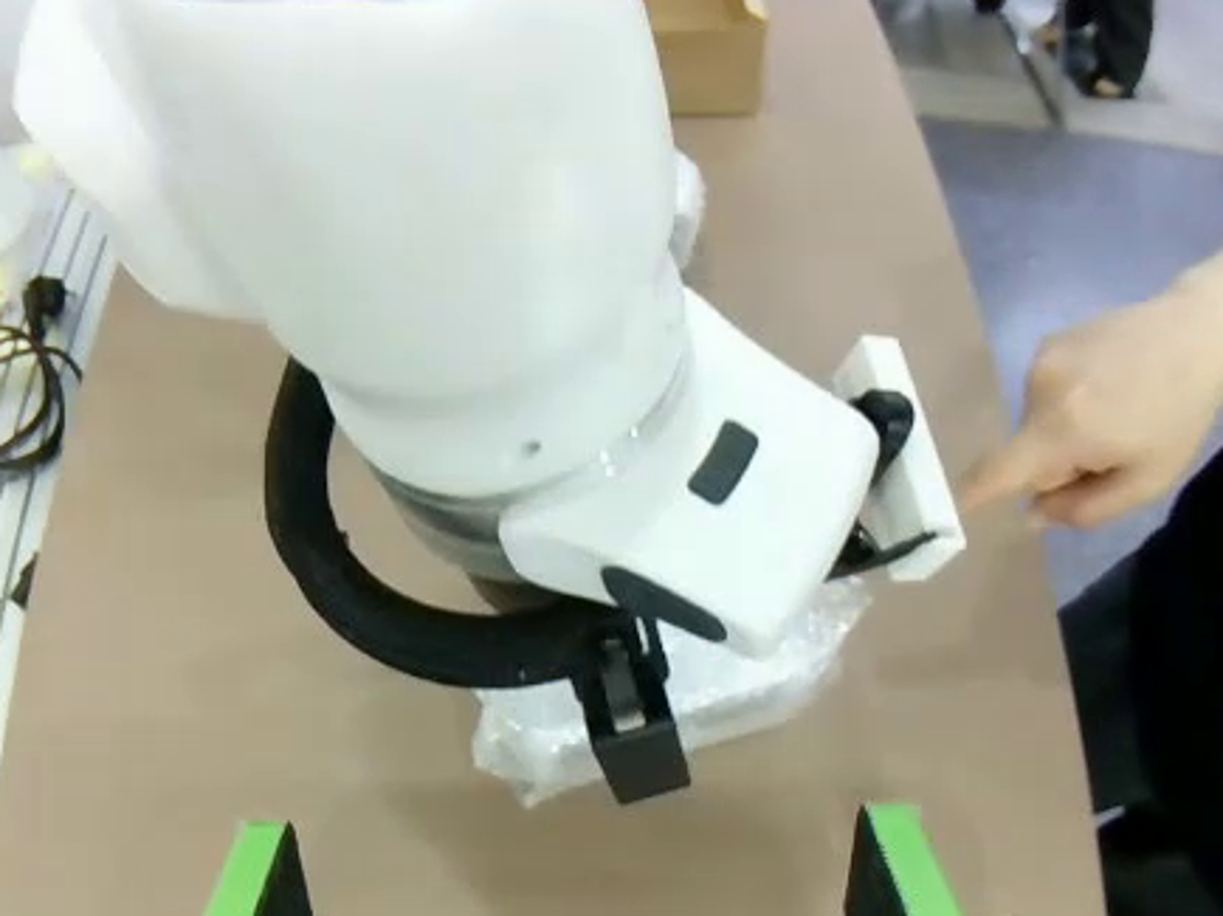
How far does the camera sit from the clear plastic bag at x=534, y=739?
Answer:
~44.0 cm
